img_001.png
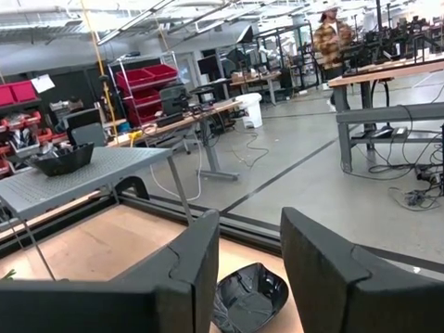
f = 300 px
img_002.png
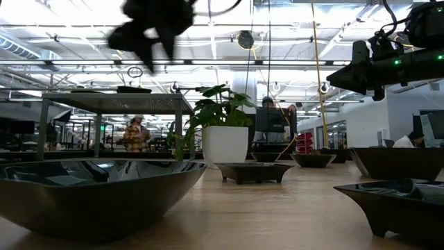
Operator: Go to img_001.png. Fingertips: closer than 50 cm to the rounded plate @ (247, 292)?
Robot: Yes.
